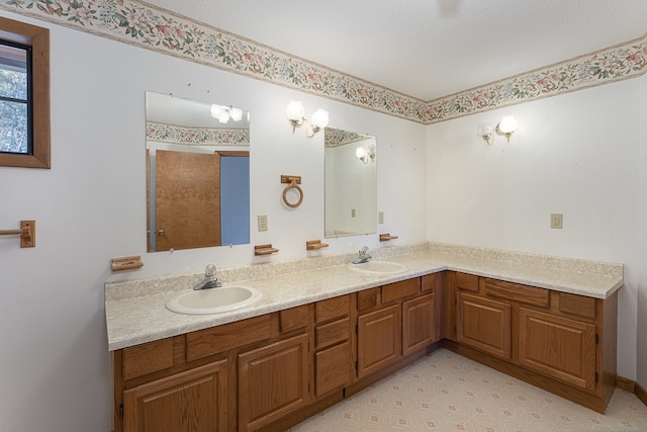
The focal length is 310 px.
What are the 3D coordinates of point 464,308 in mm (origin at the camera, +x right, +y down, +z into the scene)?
(1166, 761, 2531)

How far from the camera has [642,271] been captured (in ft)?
6.66

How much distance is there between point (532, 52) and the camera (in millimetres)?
2170

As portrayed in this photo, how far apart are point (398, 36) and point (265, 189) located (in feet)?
4.36

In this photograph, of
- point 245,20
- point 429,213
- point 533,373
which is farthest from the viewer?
point 429,213

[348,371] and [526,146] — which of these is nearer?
[348,371]

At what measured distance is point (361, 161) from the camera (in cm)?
272

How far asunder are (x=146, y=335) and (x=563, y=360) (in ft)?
7.99

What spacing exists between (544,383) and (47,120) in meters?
3.34

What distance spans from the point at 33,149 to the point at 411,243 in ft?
9.57

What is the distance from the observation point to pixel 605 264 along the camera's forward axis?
2.17 metres

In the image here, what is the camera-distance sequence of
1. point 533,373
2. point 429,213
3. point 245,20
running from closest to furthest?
point 245,20 → point 533,373 → point 429,213

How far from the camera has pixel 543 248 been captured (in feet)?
8.14

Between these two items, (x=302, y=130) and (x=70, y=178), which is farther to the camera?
(x=302, y=130)

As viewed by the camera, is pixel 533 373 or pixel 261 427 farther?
pixel 533 373

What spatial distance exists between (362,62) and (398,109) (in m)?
0.81

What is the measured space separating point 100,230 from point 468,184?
293cm

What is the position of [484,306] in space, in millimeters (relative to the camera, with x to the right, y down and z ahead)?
(1260, 703, 2393)

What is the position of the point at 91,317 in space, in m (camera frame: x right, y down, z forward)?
(-1.17, 0.51, 1.54)

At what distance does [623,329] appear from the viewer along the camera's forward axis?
2.12 m

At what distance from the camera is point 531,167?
2.54 metres

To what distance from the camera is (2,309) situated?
1.36 metres

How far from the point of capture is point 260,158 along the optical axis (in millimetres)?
2104
